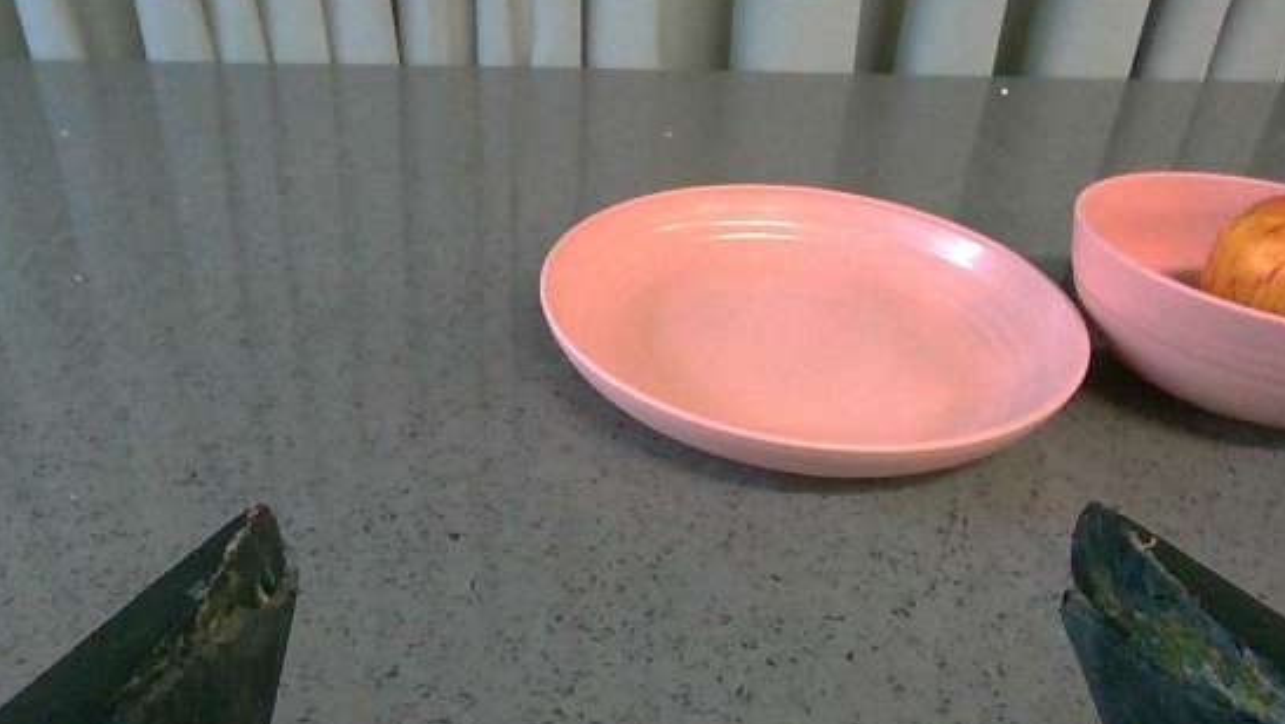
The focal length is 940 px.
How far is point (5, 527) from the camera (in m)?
0.269
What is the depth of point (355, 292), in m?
0.399
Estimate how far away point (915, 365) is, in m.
0.346
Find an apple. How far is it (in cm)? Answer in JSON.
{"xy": [1269, 259], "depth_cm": 31.9}
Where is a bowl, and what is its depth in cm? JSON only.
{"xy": [1248, 365], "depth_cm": 28.5}
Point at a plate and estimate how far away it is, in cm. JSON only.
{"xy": [795, 330], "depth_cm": 36.6}
